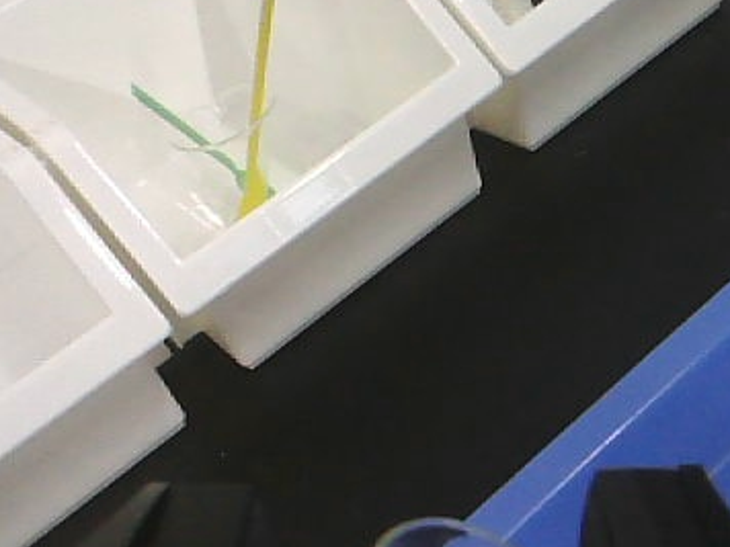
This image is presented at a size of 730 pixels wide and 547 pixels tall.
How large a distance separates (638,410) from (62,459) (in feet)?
0.665

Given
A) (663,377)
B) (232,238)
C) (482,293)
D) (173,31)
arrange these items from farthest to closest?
(173,31) → (482,293) → (232,238) → (663,377)

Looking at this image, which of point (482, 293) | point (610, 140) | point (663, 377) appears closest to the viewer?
point (663, 377)

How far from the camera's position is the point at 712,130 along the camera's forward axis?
41.0cm

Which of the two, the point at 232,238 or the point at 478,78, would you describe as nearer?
the point at 232,238

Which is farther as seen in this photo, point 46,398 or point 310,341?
point 310,341

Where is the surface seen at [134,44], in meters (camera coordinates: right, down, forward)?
(-0.119, -0.119, 0.534)

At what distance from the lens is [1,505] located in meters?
0.352

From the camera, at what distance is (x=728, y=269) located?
34.6 centimetres

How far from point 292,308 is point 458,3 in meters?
0.136

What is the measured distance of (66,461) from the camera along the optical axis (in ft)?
1.188

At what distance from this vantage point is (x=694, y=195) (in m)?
0.382

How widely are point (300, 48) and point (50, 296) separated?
15.7cm

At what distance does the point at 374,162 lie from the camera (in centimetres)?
37.3

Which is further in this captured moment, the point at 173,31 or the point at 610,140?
the point at 173,31

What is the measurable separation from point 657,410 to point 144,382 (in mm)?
185

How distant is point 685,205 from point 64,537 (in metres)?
0.260

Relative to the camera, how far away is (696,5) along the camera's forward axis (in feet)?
1.526

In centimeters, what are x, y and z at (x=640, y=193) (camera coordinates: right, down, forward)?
(10.9, -3.2, 39.6)

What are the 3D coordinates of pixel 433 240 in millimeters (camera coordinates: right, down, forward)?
(29, -14, 423)

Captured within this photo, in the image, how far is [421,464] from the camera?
0.332 metres

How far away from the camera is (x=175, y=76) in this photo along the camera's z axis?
54.7 cm

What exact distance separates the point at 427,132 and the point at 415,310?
0.069 meters
